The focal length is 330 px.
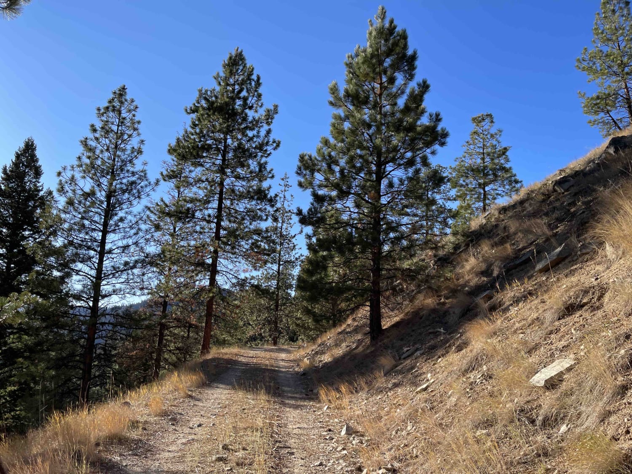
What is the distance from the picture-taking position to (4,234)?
1675 cm

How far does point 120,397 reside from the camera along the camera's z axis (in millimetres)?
8148

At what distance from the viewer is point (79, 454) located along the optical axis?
13.7 ft

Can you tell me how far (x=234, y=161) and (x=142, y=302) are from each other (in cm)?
967

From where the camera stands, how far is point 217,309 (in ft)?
57.4

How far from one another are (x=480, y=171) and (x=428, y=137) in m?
16.1

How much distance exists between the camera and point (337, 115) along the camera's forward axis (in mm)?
12641

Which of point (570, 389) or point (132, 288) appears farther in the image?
point (132, 288)

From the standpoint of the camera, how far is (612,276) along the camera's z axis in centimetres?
488

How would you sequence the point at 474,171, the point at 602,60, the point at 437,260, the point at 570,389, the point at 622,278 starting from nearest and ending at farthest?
the point at 570,389
the point at 622,278
the point at 437,260
the point at 602,60
the point at 474,171

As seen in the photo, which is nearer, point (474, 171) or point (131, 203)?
point (131, 203)

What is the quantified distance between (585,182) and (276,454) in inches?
465

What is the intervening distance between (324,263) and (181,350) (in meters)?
10.5

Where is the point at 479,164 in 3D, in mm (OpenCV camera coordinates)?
(12597, -5545, 25188)

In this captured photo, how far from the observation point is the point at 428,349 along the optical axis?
8.10 m

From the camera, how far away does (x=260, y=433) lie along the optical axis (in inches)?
219

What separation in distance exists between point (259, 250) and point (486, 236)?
10342mm

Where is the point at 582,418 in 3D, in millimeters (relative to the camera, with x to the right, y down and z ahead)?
(2566, 1746, 3146)

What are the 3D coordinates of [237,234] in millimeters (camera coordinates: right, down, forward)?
(-3902, -146, 16250)

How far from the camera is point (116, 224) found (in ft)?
48.8

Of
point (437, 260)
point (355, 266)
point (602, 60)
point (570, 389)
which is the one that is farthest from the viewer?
point (602, 60)

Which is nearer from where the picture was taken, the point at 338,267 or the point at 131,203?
the point at 338,267

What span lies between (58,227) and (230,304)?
803 cm
